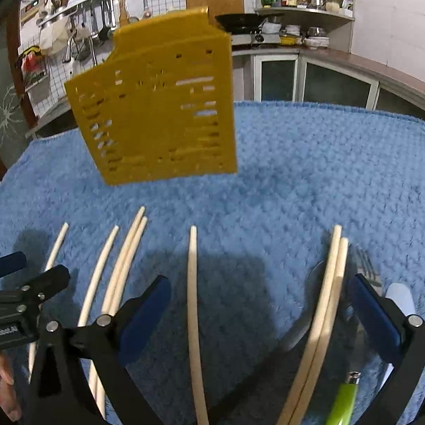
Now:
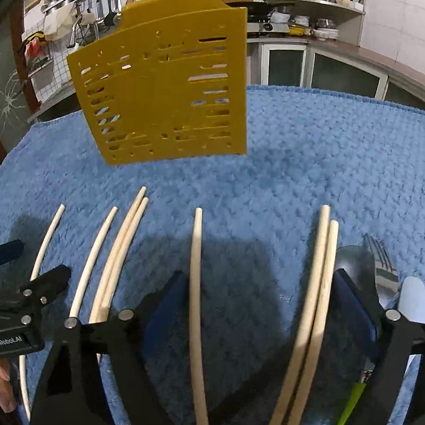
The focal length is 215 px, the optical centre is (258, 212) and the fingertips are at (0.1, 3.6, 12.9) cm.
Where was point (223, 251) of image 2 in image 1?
[216, 265]
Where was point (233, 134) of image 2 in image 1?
[223, 155]
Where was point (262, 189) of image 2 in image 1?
[252, 207]
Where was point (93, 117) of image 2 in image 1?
[92, 141]
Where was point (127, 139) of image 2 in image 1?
[125, 161]
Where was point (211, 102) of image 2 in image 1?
[202, 125]
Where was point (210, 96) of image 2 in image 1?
[201, 120]
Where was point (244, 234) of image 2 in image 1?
[235, 249]
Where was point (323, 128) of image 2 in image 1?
[310, 143]
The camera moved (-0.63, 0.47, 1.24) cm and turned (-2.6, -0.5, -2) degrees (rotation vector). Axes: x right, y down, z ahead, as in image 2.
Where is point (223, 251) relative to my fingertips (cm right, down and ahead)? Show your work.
Same point in image 1: (216, 265)
Lens distortion: small
Without the rotation = (216, 265) rotated by (2.6, 0.5, 2) degrees = (217, 253)
Shift in x = 217 - 223 = -6 px, too small to triangulate
Depth ~ 13.1 cm
Right of the camera = (x - centre x) * depth / focal length = (223 - 258) * 13.1 / 215 = -2.1 cm
Down from the camera = (y - centre y) * depth / focal length = (251 - 212) * 13.1 / 215 = 2.4 cm
From the fingertips = (right, down, depth) - fingertips = (-2.1, 2.4, 13.1) - (0.1, 3.6, 12.9) = (-2.2, -1.2, 0.2) cm
Would closing now pinch that exact spot? maybe
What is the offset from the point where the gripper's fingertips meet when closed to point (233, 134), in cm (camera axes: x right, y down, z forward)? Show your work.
Same point in image 1: (223, 155)
Lens distortion: small
Without the rotation = (223, 155) rotated by (2.6, 0.5, 2) degrees = (227, 143)
Shift in y = 143 - 134 = 9 px, too small to triangulate
Depth ~ 17.5 cm
Right of the camera ~ -2.2 cm
Down from the camera ~ -6.7 cm
From the fingertips = (right, down, depth) - fingertips = (-2.2, -6.7, 17.5) - (0.1, 3.6, 12.9) = (-2.3, -10.3, 4.6) cm
Would closing now pinch that exact spot? no
